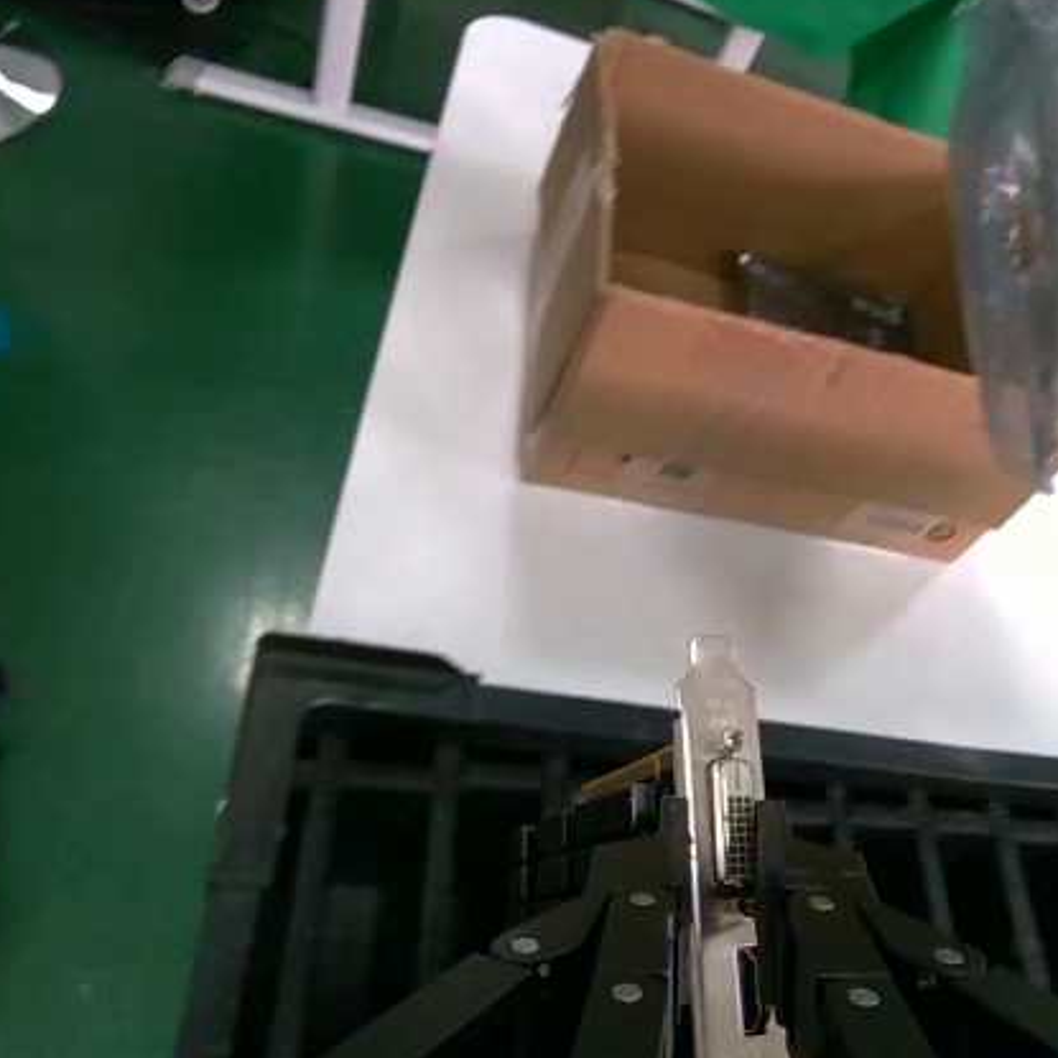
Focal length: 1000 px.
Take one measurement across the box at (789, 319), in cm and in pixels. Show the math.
Real size ≈ 28.8 cm
Edge pixels: (752, 517), (830, 104)
Size in pixels = √((830 - 752)² + (517 - 104)²) = 420 px
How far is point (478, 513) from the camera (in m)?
0.582
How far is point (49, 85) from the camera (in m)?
1.606
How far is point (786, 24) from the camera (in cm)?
154.9
